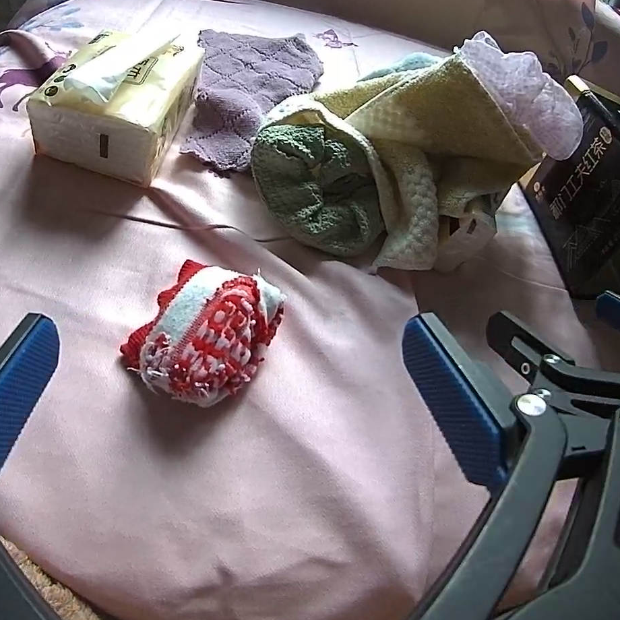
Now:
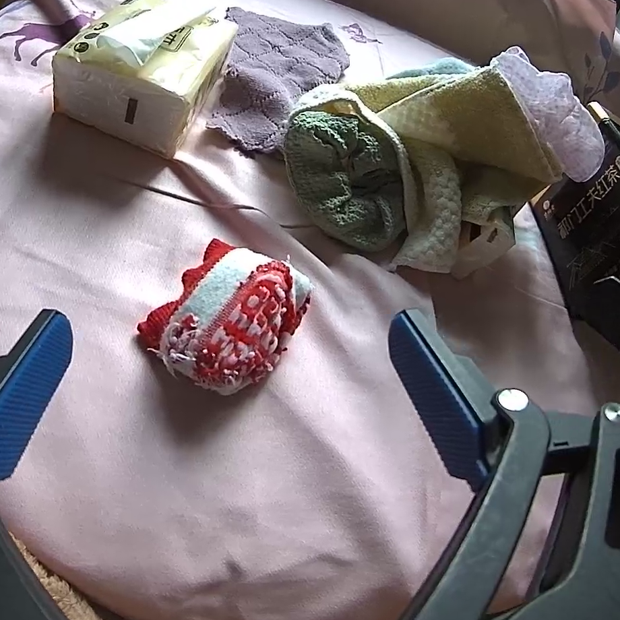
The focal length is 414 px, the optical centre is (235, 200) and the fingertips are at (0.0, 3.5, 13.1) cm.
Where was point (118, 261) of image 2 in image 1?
[101, 289]
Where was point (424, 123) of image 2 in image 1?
[391, 123]
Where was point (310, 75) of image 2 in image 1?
[282, 88]
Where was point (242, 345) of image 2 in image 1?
[212, 358]
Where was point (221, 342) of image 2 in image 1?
[191, 357]
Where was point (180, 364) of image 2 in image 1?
[157, 380]
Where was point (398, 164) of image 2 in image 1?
[369, 166]
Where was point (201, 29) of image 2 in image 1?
[166, 59]
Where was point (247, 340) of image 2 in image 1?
[216, 353]
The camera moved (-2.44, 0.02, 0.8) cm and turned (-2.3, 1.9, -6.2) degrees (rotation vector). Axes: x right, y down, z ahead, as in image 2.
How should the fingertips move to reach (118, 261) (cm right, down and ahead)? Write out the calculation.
In image 1: (101, 289)
Lens distortion: too large to triangulate
Depth by eye ≈ 20.2 cm
Right of the camera ≈ -5.9 cm
Down from the camera ≈ 3.1 cm
Offset = (right, down, depth) - fingertips = (-5.9, 3.1, 20.2) - (0.0, 3.5, 13.1) = (-5.9, -0.4, 7.1) cm
Would the fingertips close on that exact spot? no
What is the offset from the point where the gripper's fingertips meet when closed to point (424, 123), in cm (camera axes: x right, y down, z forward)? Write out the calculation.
In image 1: (391, 123)
Lens distortion: too large to triangulate
Depth by eye ≈ 25.0 cm
Right of the camera ≈ 12.4 cm
Down from the camera ≈ -5.0 cm
Offset = (right, down, depth) - fingertips = (12.4, -5.0, 25.0) - (0.0, 3.5, 13.1) = (12.4, -8.5, 11.9) cm
Would the fingertips close on that exact spot? no
